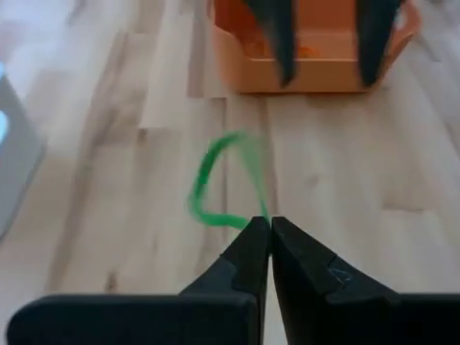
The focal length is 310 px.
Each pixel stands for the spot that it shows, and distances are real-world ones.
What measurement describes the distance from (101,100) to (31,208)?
135 mm

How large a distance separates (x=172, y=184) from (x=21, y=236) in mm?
123

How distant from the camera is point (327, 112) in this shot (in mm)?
323

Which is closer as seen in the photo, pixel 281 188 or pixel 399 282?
pixel 399 282

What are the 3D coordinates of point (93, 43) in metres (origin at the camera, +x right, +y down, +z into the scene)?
(-0.174, -0.164, 0.401)

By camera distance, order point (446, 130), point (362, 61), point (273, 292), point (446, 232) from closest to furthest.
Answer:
point (362, 61)
point (273, 292)
point (446, 232)
point (446, 130)

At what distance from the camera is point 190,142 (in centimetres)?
30.2

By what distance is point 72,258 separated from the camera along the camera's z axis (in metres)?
0.24

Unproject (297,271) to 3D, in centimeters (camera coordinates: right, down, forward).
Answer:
(1.6, 2.3, 7.1)

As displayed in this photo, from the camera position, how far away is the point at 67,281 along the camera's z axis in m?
0.23

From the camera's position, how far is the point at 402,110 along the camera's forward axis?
0.32 m

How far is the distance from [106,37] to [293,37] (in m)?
0.34

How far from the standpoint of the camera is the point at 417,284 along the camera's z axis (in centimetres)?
21.9

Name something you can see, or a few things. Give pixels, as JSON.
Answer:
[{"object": "green rubber band", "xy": [218, 182]}]

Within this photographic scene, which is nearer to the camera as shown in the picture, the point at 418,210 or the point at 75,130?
the point at 418,210

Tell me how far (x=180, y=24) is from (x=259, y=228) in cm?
40.4

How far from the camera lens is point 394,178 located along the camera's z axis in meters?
0.27

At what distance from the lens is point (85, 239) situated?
24.5 centimetres
